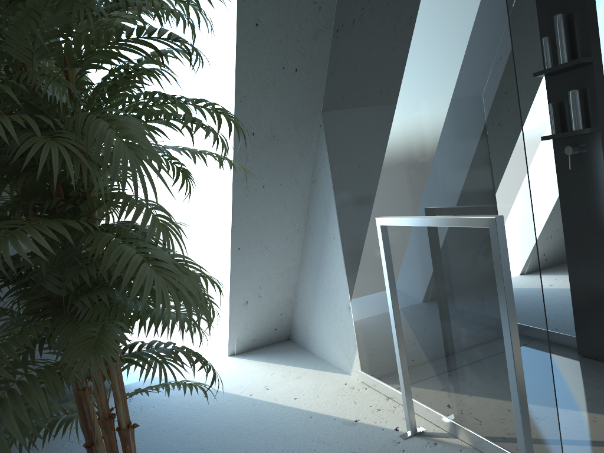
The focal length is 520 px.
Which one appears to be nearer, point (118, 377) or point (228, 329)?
point (118, 377)

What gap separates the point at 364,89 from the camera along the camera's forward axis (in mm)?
2140

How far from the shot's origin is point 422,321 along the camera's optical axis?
80.7 inches

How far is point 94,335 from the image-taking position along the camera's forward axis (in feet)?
3.85

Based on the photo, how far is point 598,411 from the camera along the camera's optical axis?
2.00 metres

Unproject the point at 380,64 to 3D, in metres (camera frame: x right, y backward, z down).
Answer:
(0.30, -2.01, -0.62)

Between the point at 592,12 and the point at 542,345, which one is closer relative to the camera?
the point at 542,345

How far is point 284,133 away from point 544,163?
1.31 metres

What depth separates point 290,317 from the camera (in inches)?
135

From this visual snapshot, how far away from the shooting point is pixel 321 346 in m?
3.08

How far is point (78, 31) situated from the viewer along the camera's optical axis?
1370 millimetres

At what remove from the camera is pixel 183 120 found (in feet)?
4.38

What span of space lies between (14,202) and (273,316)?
2286mm

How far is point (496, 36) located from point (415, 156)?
1.77ft

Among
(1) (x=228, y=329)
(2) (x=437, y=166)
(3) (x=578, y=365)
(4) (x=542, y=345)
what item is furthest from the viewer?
(1) (x=228, y=329)

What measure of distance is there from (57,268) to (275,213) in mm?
1678

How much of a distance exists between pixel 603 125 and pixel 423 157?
97 cm

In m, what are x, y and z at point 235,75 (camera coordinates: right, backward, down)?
(-0.28, -2.24, -0.65)

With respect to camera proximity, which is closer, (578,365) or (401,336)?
(401,336)

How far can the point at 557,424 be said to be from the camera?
1.51m

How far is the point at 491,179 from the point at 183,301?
997 mm

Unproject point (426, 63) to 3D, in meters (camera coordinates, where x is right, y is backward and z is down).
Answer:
(0.42, -1.76, -0.55)

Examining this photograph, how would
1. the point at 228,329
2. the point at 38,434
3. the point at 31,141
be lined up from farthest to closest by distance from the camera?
the point at 228,329, the point at 38,434, the point at 31,141
